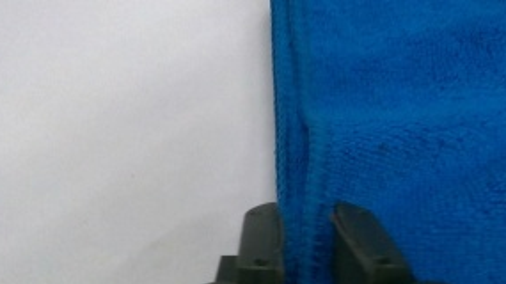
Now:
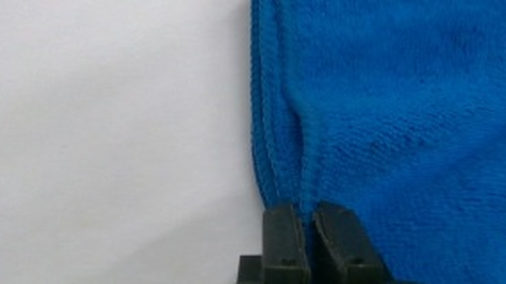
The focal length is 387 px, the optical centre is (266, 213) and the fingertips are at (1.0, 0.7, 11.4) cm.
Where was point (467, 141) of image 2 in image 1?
[501, 140]
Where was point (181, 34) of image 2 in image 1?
[218, 56]
